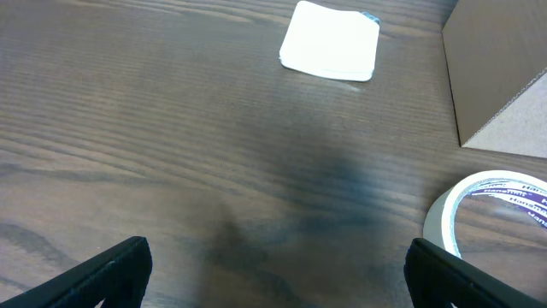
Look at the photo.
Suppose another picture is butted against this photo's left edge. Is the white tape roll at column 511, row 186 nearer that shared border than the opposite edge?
No.
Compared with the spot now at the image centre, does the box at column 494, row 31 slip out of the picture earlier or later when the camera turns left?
Earlier.
